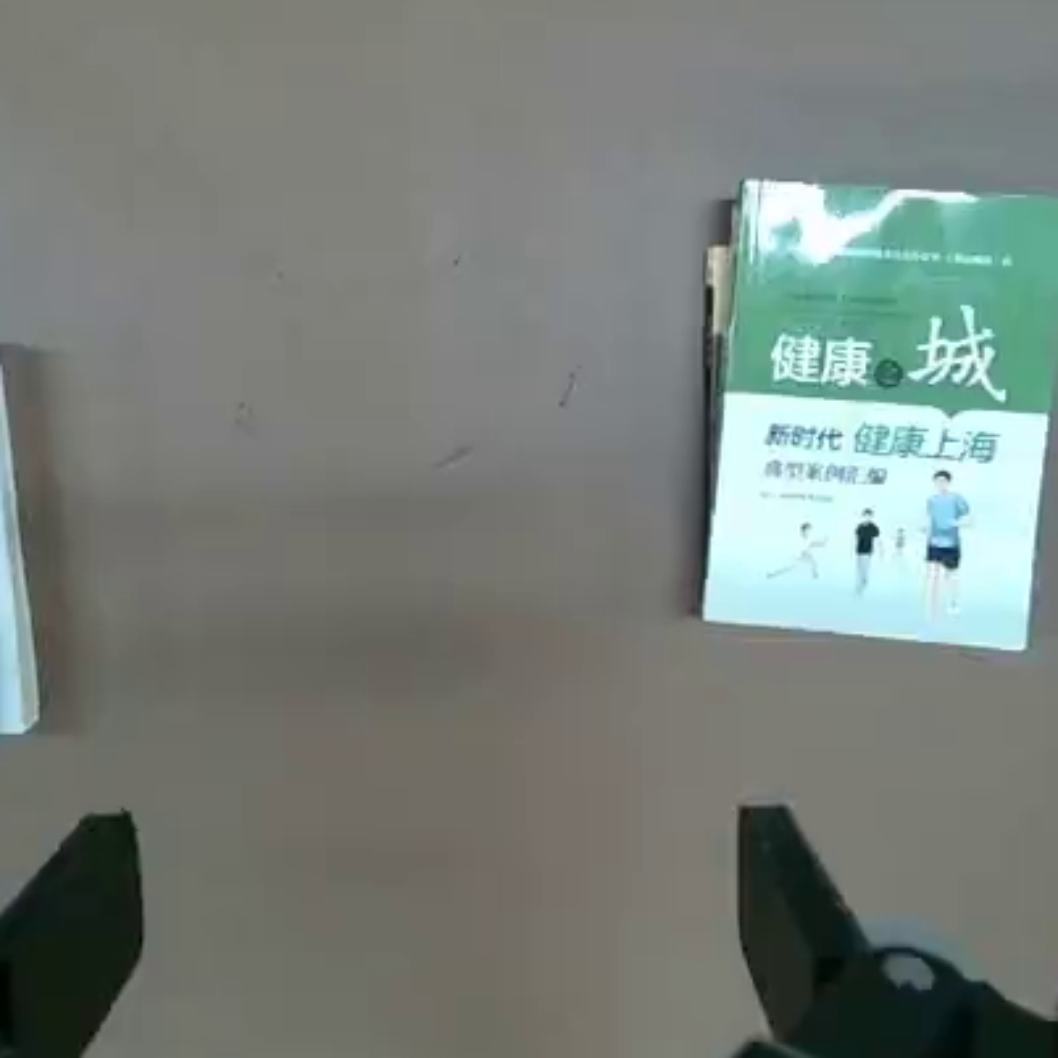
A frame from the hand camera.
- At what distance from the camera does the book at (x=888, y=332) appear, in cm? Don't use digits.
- fifty-four centimetres
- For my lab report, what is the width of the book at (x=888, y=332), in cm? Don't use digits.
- eighteen centimetres
